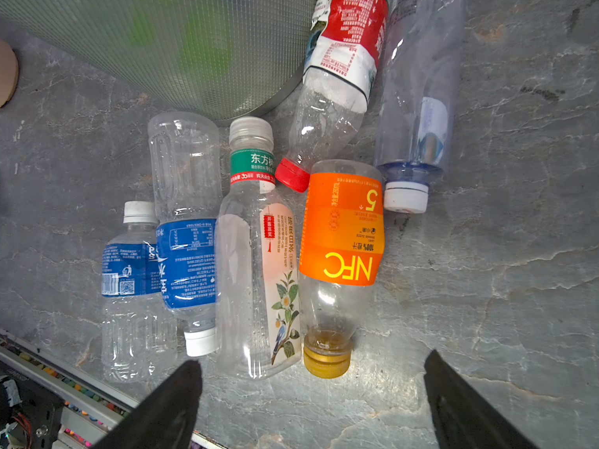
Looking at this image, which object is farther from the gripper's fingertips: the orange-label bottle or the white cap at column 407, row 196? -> the white cap
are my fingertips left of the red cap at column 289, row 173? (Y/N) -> N
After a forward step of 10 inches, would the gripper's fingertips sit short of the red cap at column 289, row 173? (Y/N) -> N
